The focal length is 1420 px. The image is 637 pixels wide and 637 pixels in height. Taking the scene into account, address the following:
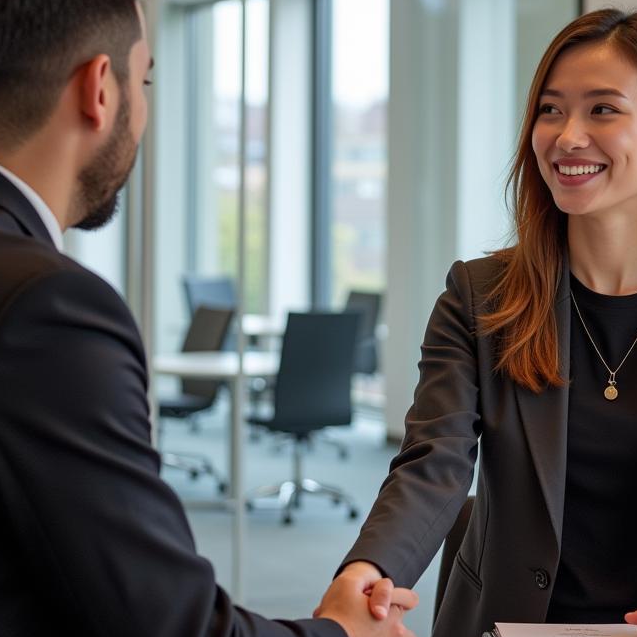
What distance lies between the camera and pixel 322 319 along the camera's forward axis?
670 cm

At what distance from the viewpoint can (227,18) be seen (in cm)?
520

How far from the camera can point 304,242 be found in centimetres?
1001

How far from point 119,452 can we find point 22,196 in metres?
0.28

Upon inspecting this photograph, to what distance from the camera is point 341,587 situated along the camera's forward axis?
1.72 m

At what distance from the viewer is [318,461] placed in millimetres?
6931

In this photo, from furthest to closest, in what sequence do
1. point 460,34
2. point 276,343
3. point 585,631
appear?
1. point 276,343
2. point 460,34
3. point 585,631

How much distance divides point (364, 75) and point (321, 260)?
1321 millimetres

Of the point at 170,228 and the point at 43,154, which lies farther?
the point at 170,228

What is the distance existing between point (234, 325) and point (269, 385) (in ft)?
5.80

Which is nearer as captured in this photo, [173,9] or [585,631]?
[585,631]

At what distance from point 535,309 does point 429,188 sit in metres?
3.16

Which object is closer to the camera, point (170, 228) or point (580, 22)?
point (580, 22)

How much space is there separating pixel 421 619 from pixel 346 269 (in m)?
5.01

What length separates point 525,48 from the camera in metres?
5.39

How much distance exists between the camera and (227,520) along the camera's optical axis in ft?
16.8

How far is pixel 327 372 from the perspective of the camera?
6777mm

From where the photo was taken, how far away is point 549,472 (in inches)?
82.5

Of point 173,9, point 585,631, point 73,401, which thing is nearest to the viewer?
point 73,401

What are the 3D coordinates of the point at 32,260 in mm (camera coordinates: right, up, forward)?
(-256, 52, 1273)

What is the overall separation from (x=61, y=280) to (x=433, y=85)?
13.7 ft

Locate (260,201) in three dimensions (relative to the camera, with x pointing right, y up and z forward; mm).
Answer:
(-400, 807, 9805)

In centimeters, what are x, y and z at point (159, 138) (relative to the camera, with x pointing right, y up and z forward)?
(-56, 64, 502)
